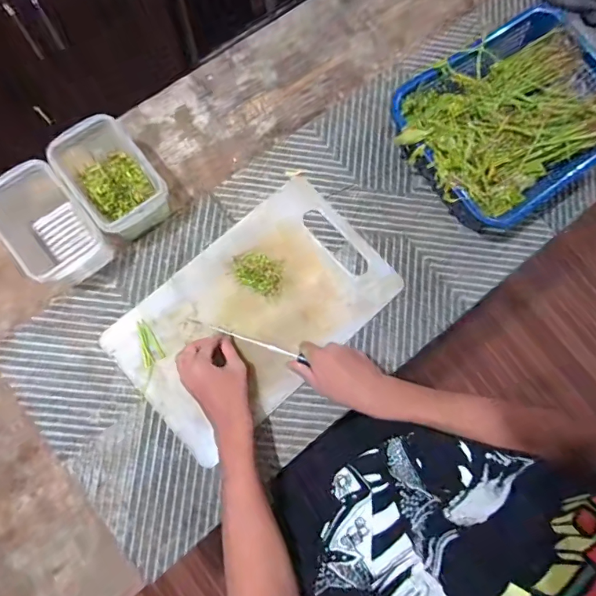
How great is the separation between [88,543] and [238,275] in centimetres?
42.0

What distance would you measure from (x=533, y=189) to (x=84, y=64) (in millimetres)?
1102

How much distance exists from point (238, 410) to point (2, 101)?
1033 mm

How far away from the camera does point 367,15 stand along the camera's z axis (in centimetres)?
77.4

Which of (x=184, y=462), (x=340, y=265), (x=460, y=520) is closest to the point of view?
(x=460, y=520)

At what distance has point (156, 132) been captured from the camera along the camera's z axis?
2.286ft

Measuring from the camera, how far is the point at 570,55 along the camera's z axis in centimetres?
66.5

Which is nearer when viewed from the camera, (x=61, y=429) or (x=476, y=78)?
(x=61, y=429)

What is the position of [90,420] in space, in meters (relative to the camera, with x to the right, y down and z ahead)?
(-0.294, 0.173, 0.600)

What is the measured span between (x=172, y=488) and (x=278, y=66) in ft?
2.255

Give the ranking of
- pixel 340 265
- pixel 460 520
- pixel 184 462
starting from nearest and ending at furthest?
pixel 460 520 → pixel 184 462 → pixel 340 265

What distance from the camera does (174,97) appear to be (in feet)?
2.361

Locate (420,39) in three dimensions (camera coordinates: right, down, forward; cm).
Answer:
(21.7, -45.9, 75.2)

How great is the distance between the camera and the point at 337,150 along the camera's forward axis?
27.48 inches

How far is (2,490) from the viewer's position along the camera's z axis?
0.590 meters

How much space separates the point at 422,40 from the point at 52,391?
0.833m

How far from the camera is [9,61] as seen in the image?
1004 millimetres

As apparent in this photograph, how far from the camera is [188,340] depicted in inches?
24.39

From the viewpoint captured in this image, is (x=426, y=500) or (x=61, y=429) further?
(x=61, y=429)

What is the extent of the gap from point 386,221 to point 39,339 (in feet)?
1.809

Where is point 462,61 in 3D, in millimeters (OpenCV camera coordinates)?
(250, -359, 644)

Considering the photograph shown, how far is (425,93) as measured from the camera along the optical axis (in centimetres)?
65.9
